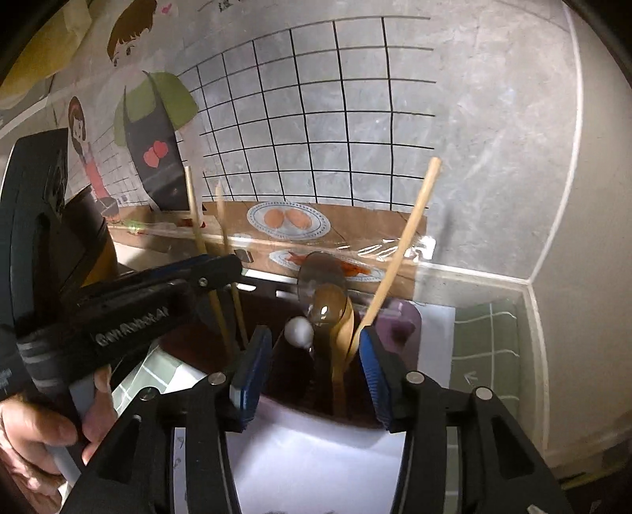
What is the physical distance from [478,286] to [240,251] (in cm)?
32.8

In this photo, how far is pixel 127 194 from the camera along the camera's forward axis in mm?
409

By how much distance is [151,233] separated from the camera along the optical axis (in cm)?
45.4

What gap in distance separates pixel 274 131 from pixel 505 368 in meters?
0.340

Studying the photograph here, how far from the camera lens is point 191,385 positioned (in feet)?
0.778

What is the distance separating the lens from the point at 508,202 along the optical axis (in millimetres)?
171

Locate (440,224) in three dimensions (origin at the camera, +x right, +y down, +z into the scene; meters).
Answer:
(0.128, -0.045, 0.223)

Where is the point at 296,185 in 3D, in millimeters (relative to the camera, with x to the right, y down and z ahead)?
(-20, -92, 259)

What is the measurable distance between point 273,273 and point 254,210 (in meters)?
0.098

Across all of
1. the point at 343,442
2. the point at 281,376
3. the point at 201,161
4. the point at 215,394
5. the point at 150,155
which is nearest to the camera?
the point at 215,394

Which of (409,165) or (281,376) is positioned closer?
(281,376)

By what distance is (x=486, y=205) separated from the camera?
0.610 ft

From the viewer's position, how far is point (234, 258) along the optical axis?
0.163 metres

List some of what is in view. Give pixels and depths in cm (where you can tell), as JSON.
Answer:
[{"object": "clear dark plastic spoon", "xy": [322, 285]}, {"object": "cartoon kitchen poster", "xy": [276, 118], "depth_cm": 20.9}, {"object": "green checked cloth", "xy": [486, 344], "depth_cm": 20.7}, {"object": "white utensil holder", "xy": [316, 446], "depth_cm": 18.2}, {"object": "wooden spoon", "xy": [341, 332], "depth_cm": 15.8}, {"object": "small white round-topped utensil", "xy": [298, 331], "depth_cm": 16.7}]

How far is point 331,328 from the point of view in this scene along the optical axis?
158 mm

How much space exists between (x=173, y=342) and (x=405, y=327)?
181 mm

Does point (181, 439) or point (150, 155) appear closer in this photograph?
point (181, 439)

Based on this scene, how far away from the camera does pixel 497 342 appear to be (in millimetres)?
198
